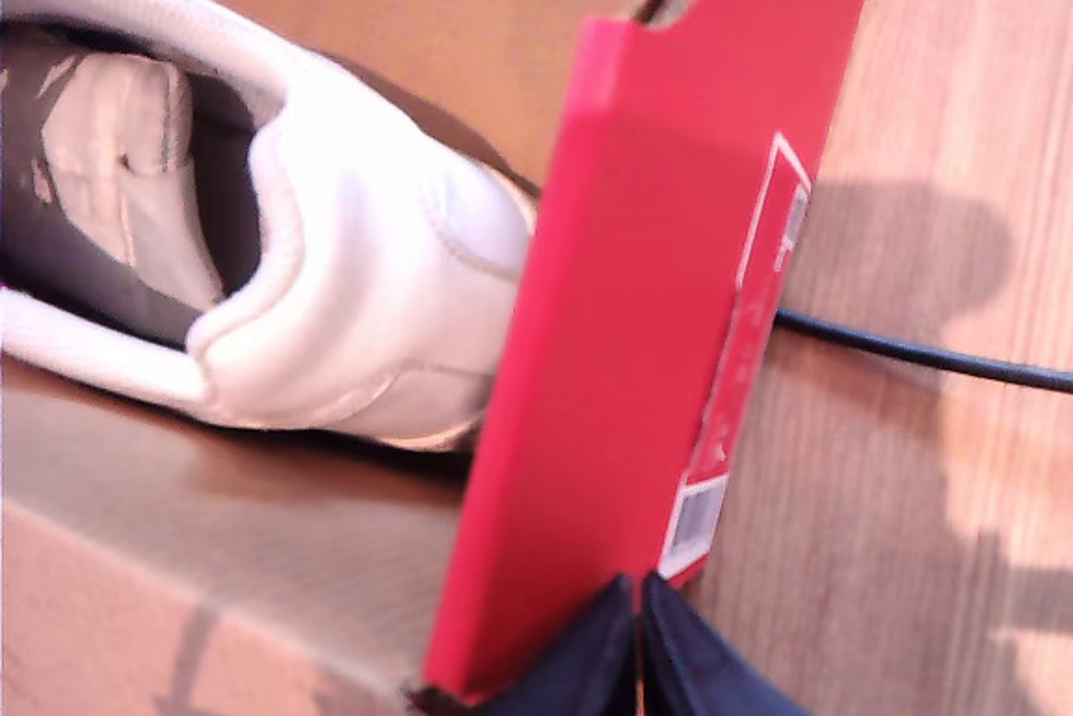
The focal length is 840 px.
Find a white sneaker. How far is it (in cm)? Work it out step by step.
Pixel: (291, 263)
Edge pixels: (172, 406), (287, 42)
Span in the image = sqrt((287 - 172)^2 + (406 - 42)^2) = 382 px
Physical span ≈ 6.3 cm
Distance = focal length * physical span / span in the image = 840 * 6.3 / 382 = 13.9 cm
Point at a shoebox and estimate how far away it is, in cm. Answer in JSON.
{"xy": [229, 597], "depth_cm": 10.6}
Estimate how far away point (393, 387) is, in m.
0.151
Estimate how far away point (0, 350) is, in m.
0.161
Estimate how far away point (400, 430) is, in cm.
16.6
